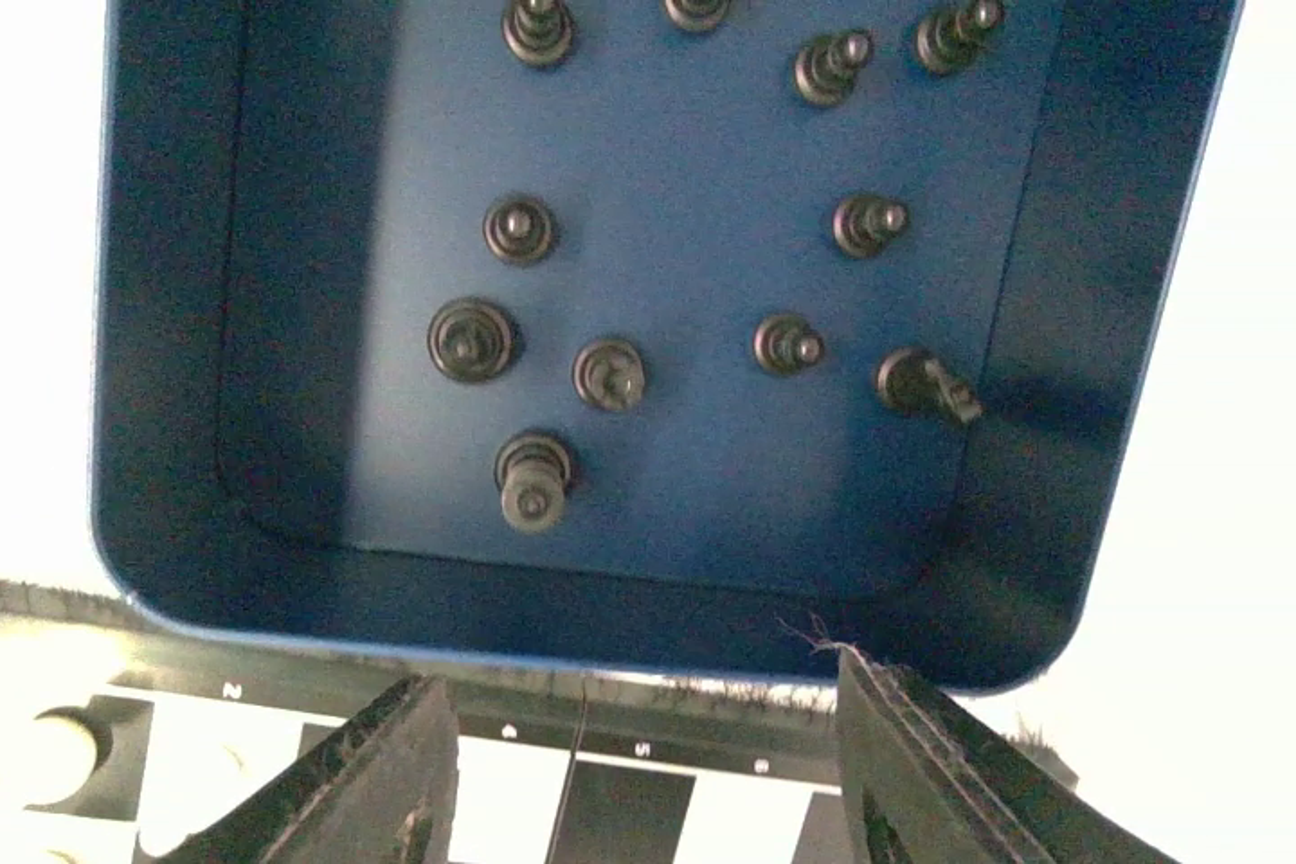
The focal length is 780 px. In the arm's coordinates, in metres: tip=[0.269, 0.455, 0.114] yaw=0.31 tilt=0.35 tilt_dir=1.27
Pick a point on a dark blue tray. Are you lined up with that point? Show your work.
Dark blue tray: pixel (328, 125)
Where the gripper would land: (587, 511)
Offset right in the picture ≈ -0.055 m
Offset up in the picture ≈ 0.091 m
Picture right, in the arm's axes = (cos(yaw), sin(yaw)) = (cos(0.31), sin(0.31)) = (0.952, 0.305)
Picture up, in the arm's axes = (-sin(yaw), cos(yaw)) = (-0.305, 0.952)
Move = offset right × picture right + offset up × picture up = -0.055 × (0.952, 0.305) + 0.091 × (-0.305, 0.952) = (-0.080, 0.070) m
Goal = tip + move = (0.269, 0.455) + (-0.080, 0.070) = (0.189, 0.525) m
Length of the move = √((-0.080)² + 0.070²) = 0.106 m
Lined up (within 0.02 m)? 0.106 ≥ 0.02, so no
